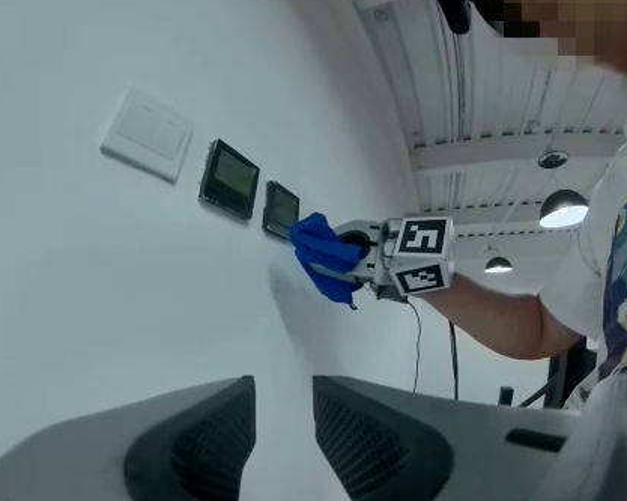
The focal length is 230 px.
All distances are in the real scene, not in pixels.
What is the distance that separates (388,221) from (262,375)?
29.9 centimetres

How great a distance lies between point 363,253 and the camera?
0.323 metres

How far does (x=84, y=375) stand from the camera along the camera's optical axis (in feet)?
0.402

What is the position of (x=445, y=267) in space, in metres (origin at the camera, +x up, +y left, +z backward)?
(-0.017, -0.152, -0.246)

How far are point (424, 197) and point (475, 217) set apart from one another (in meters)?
1.075

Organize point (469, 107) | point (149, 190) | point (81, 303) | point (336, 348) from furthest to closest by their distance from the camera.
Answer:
point (469, 107), point (336, 348), point (149, 190), point (81, 303)

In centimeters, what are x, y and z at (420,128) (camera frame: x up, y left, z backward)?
(135.1, -120.7, -231.5)

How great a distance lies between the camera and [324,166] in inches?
22.11

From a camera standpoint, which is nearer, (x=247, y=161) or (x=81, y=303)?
(x=81, y=303)

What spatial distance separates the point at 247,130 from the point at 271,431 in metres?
0.514

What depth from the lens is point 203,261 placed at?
0.833 ft

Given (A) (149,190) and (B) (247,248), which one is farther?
(B) (247,248)

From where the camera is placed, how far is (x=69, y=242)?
0.128 meters

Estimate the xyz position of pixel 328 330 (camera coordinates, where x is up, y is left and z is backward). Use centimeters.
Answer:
(-19.0, -3.9, -52.6)

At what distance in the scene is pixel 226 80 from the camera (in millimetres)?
293

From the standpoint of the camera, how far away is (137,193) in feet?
0.611

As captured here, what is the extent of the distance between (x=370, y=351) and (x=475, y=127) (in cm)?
270.3

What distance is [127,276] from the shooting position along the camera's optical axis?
0.566ft

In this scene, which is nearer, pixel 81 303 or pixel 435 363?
pixel 81 303

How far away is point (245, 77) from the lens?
332 millimetres

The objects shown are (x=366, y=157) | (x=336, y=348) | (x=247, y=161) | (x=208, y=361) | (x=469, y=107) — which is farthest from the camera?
(x=469, y=107)

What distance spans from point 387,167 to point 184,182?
1239 millimetres

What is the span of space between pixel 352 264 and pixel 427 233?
10.2 centimetres
